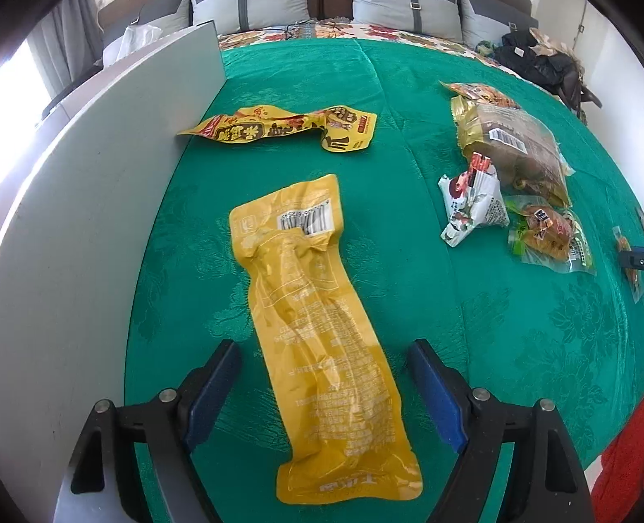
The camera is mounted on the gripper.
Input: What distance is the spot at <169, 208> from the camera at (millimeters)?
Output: 162 millimeters.
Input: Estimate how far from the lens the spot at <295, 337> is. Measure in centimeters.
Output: 9.9 centimeters.
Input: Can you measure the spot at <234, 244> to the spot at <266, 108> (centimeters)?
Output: 14.9 centimeters.
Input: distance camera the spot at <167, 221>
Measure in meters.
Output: 0.156 meters.
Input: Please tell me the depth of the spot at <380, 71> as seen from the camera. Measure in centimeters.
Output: 27.3 centimeters.
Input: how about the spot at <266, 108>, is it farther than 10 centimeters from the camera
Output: Yes.
